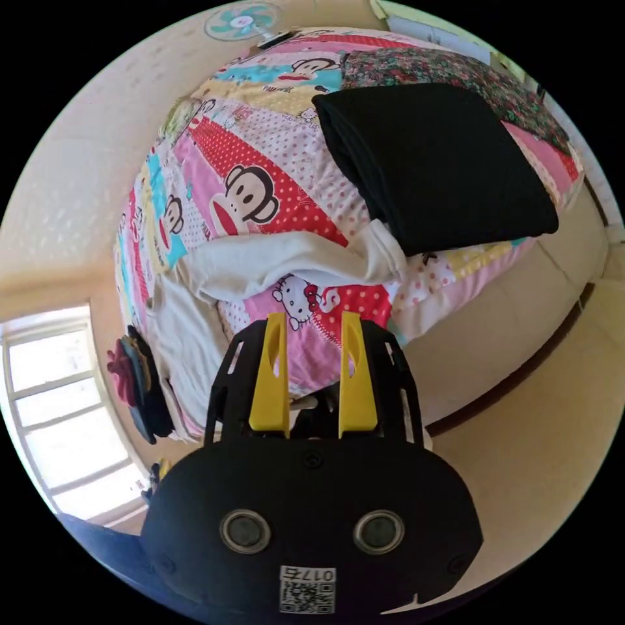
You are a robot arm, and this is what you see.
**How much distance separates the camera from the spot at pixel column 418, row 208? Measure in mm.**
152 mm

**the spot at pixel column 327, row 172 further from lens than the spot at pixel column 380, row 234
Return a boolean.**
true

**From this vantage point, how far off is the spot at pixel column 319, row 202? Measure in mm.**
257 mm

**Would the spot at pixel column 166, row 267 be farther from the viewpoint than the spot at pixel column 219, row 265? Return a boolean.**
true

